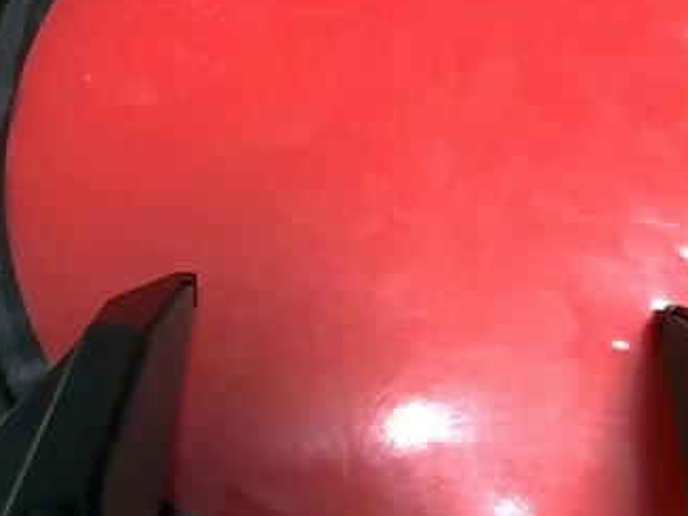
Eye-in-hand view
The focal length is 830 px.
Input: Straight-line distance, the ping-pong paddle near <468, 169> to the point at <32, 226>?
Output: 7.2 centimetres.
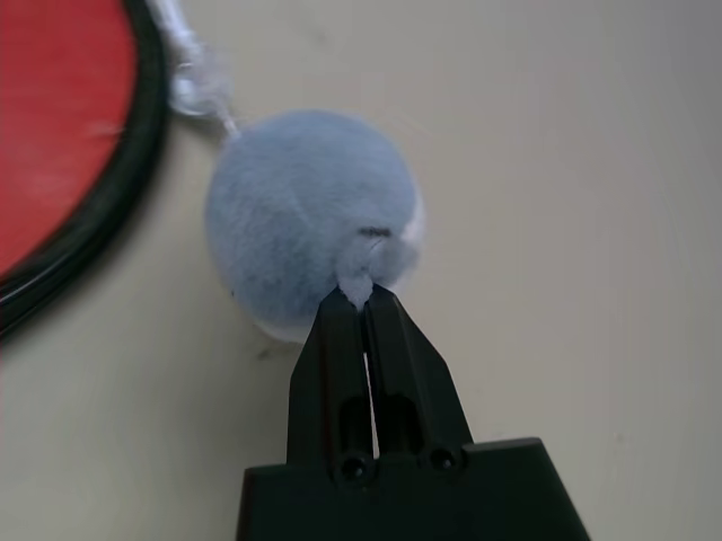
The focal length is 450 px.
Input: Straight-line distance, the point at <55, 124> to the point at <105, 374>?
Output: 9.1 centimetres.
